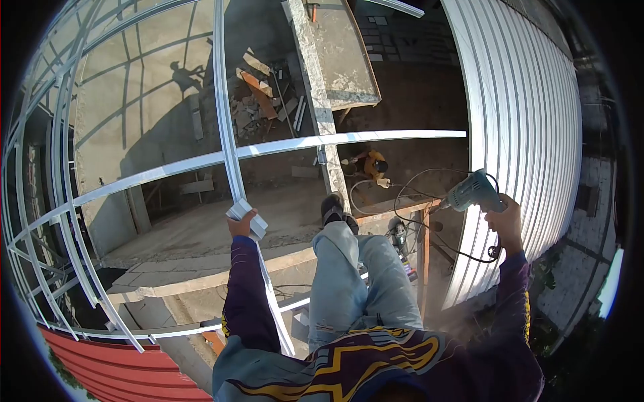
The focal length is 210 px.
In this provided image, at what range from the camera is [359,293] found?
50.1 cm

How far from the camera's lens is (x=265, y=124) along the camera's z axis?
4.111 metres

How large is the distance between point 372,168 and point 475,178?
2.672 m

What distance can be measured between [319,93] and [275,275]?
52.33 inches

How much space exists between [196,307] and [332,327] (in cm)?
186.1

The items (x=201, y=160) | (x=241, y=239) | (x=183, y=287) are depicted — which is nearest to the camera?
(x=241, y=239)

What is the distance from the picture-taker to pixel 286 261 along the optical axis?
3.524 ft

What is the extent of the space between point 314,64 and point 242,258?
105.6 cm

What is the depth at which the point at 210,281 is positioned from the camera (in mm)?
960

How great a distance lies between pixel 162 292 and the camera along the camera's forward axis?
34.68 inches

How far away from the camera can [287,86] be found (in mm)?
3957

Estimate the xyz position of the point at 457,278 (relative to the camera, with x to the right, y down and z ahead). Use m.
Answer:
(1.990, 1.146, 2.200)

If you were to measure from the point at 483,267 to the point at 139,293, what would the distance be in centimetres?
380.4

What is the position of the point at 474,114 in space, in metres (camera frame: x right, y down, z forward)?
(1.576, -0.815, 1.454)

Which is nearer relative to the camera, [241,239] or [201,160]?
[241,239]

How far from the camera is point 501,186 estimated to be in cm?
177.5

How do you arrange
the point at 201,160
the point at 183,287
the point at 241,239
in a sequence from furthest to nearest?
the point at 183,287, the point at 201,160, the point at 241,239

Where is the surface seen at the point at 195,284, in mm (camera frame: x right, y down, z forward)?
(-669, 495, 940)

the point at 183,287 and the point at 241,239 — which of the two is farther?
the point at 183,287

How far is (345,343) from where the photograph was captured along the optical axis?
0.861ft

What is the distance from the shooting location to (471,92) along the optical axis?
135.9 centimetres

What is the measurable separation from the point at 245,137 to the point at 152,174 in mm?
4005
